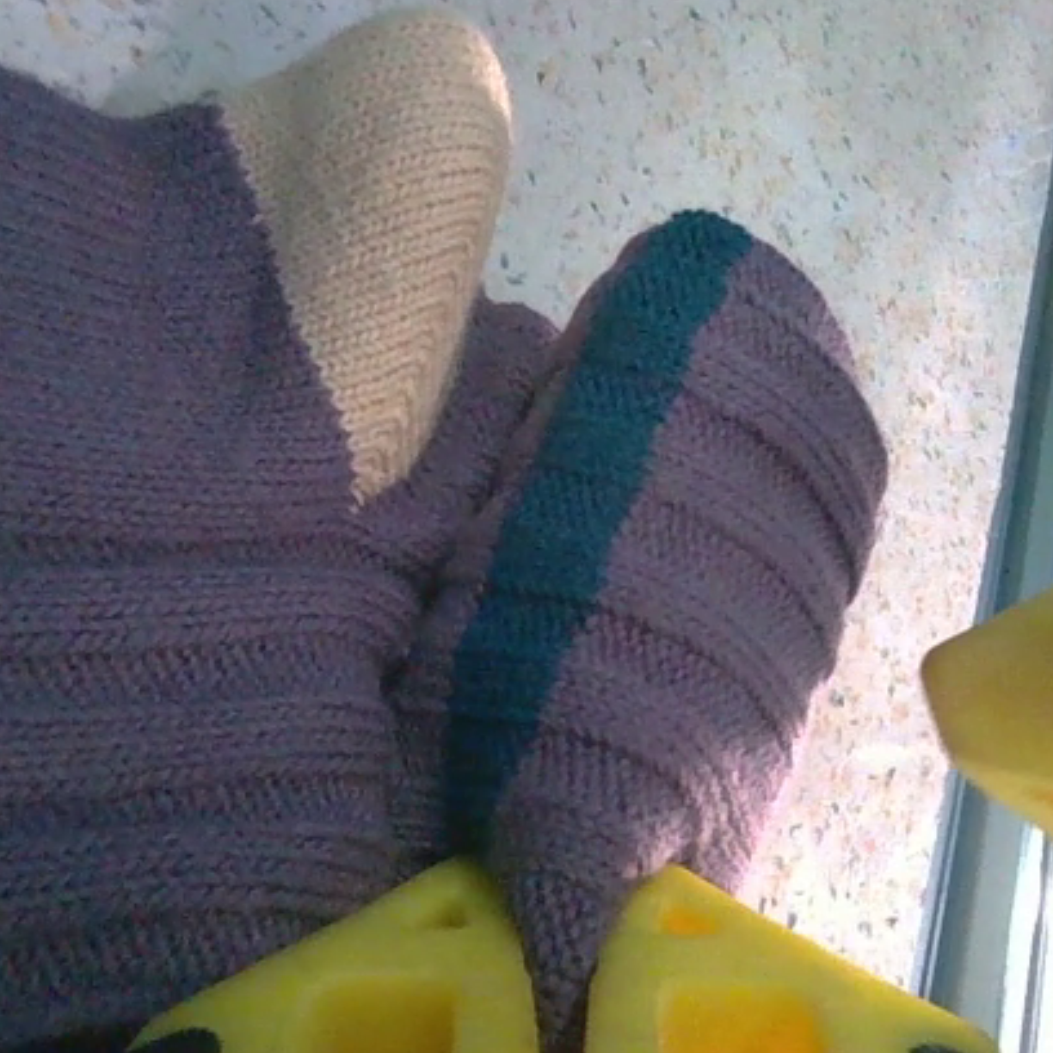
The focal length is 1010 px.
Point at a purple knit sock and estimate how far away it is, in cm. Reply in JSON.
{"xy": [623, 654], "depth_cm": 8.6}
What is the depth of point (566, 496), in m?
0.091
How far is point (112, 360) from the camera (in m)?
0.081
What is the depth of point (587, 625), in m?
0.086
